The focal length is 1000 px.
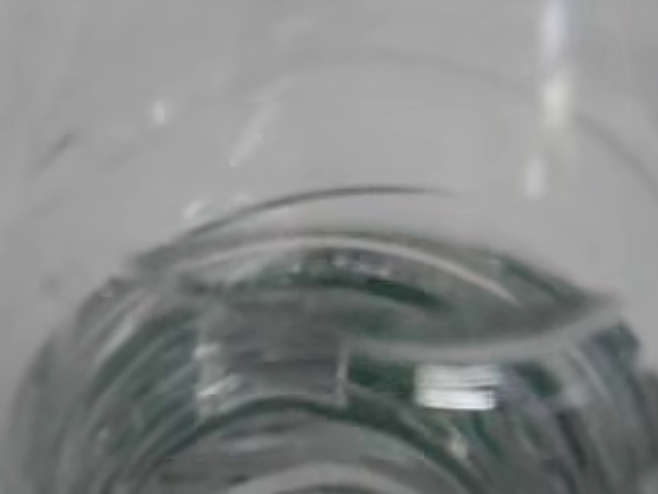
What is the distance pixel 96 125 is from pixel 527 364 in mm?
152

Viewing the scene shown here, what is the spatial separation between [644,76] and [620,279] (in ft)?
0.369

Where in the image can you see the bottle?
(356, 421)

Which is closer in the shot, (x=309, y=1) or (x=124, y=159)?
(x=124, y=159)

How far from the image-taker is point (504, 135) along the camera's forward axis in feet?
1.024

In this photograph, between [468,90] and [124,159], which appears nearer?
[124,159]

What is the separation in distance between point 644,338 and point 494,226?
0.169 ft

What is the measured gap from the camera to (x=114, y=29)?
350 mm

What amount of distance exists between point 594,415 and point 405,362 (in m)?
0.042

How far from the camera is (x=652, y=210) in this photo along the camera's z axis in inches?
11.29

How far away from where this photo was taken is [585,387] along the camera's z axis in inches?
8.94

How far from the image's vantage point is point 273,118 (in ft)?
1.026

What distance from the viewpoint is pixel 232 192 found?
11.05 inches

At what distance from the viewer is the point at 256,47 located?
345 mm

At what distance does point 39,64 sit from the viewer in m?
0.329

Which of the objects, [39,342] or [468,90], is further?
[468,90]

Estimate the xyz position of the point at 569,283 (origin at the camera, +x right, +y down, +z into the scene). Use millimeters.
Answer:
(61, 9, 257)

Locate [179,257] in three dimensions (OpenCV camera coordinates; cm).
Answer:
(-3.8, 0.3, 25.2)
